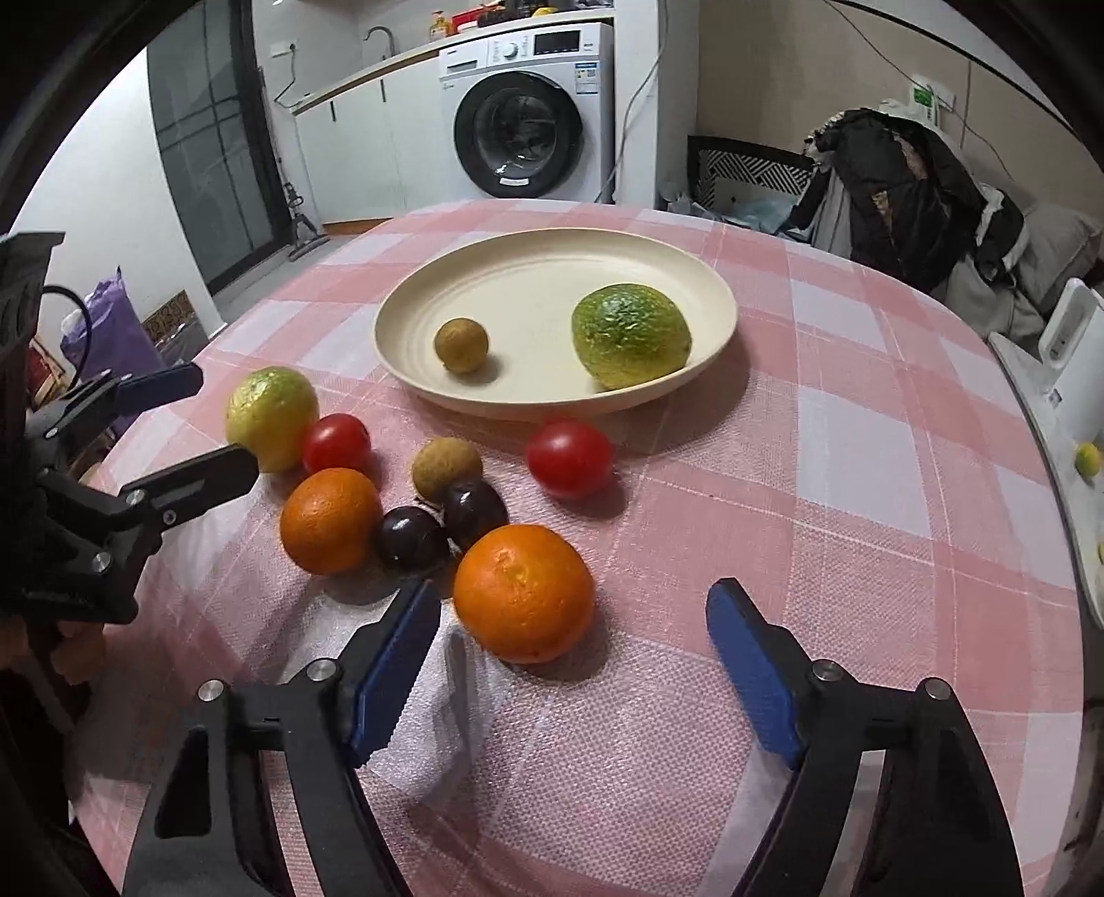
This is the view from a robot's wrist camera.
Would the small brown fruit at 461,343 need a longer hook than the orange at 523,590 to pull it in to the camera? Yes.
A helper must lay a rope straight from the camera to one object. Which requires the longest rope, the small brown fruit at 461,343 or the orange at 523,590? The small brown fruit.
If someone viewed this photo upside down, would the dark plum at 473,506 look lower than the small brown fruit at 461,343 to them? No.
